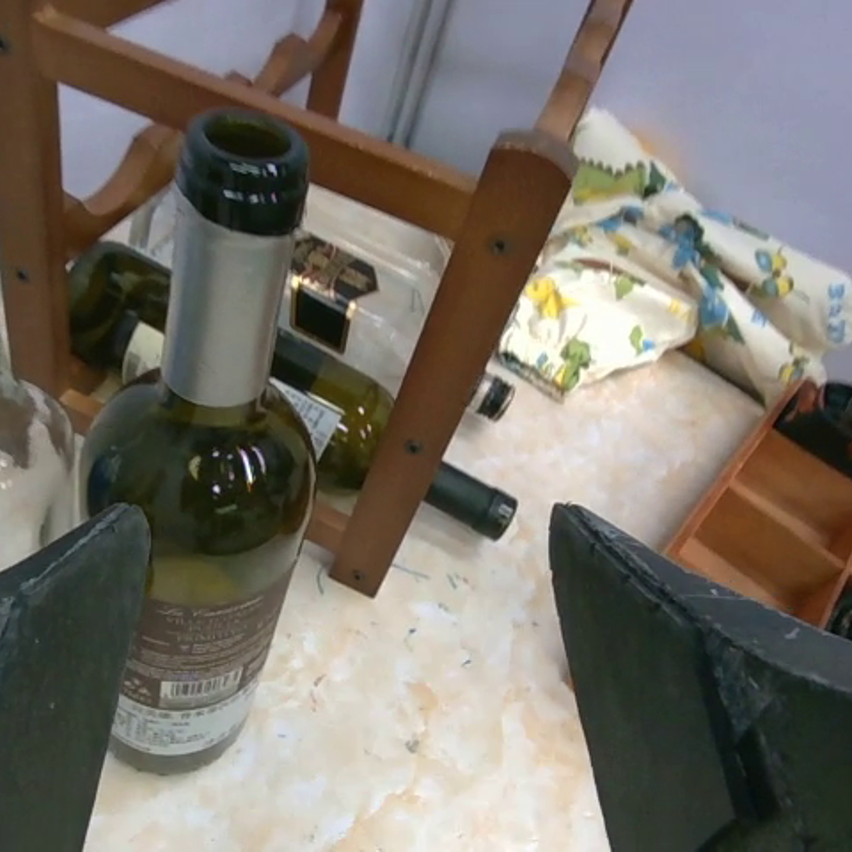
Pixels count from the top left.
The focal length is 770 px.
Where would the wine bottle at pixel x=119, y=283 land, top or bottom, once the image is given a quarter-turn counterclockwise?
bottom
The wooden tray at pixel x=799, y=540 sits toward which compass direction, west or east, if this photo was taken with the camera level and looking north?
east
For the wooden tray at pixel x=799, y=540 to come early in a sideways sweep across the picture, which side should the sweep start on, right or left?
right
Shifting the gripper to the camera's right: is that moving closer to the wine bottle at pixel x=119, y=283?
no
